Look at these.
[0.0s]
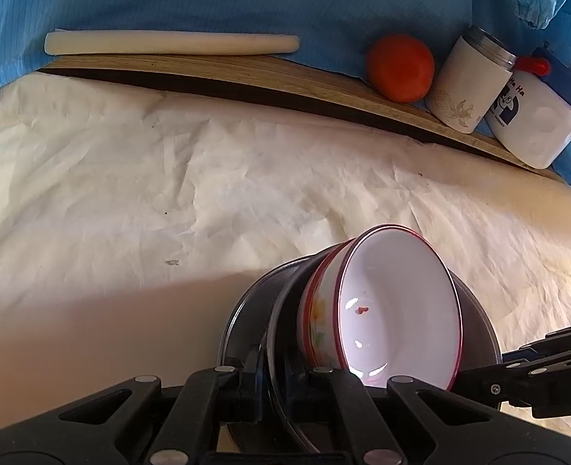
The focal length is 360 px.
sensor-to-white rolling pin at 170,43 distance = 26.8 cm
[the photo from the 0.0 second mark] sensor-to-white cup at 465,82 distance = 30.9 cm
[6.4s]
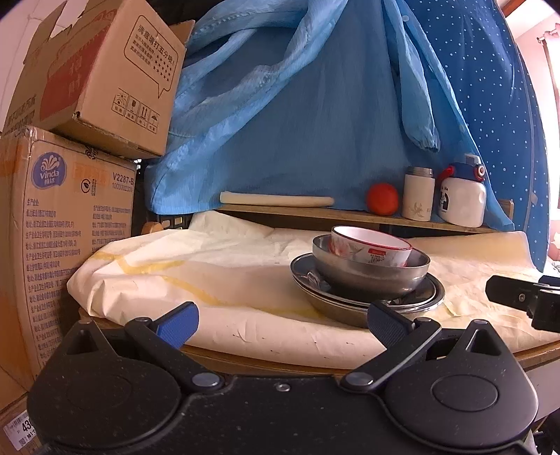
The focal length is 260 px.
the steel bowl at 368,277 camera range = 21.5 cm
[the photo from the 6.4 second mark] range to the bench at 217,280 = 27.2 cm
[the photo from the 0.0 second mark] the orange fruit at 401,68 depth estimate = 30.7 cm
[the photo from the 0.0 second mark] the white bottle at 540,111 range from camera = 31.5 cm
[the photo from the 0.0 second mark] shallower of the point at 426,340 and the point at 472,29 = the point at 426,340
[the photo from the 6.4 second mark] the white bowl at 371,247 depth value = 22.6 cm
